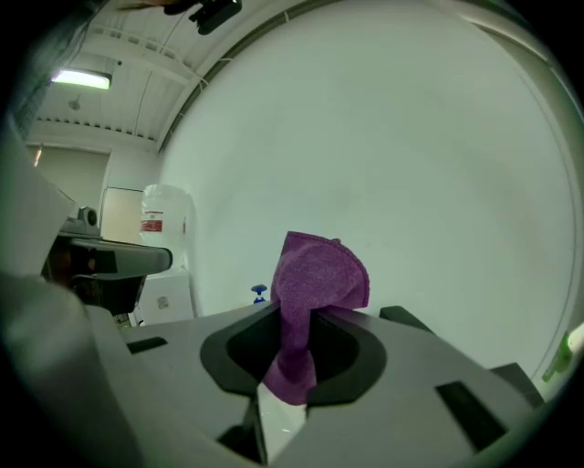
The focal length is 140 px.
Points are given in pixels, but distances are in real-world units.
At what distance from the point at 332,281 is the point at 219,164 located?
62.8 cm

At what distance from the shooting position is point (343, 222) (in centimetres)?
25.4

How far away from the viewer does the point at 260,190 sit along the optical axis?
371mm

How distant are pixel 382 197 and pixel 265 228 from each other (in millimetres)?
274

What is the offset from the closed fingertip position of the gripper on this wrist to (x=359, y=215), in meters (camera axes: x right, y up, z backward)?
(0.128, 0.084, -0.132)

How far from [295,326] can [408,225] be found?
0.235 meters

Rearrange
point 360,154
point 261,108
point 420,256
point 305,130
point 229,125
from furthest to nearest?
point 229,125 > point 261,108 > point 305,130 > point 360,154 > point 420,256

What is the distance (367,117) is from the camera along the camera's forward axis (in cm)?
22.1

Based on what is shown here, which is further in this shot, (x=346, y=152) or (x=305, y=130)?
(x=305, y=130)

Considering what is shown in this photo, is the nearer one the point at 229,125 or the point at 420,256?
the point at 420,256

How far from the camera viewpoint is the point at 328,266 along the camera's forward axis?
0.305ft

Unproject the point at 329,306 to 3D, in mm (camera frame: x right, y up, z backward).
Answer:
(25, -51, -87)

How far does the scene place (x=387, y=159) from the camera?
0.685 feet

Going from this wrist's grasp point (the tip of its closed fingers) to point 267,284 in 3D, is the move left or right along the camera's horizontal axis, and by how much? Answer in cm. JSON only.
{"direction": "left", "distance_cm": 6.0}

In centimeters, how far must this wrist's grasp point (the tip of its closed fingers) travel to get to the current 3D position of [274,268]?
24.0

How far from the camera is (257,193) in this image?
377 millimetres

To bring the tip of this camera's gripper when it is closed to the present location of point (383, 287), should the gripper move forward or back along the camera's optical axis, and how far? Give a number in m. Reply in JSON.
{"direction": "forward", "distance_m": 0.104}

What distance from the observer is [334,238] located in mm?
262

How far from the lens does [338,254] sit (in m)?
0.095

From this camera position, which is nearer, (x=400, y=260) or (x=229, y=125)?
(x=400, y=260)

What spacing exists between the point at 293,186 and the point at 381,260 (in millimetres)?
242

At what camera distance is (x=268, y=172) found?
0.357m

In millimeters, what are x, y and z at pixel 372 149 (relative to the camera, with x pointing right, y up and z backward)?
(154, 159, -222)

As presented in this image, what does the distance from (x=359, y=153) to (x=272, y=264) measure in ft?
1.047

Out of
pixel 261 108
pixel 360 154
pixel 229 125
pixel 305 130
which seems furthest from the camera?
pixel 229 125

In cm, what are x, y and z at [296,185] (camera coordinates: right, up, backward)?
(0.7, 10.9, -31.0)

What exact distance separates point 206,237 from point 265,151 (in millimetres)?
430
